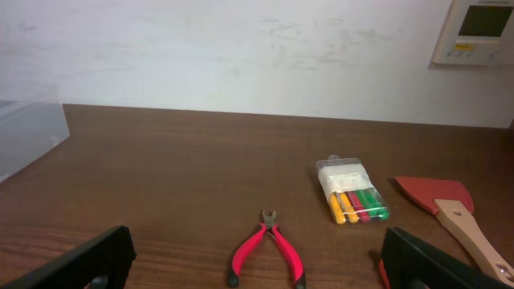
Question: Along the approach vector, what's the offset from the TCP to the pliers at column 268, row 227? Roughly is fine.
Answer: Approx. 7 in.

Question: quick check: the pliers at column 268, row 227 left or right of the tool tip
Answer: Right!

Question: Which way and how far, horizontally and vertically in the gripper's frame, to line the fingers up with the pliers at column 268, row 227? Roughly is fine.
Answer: 1 in right and 6 in down.

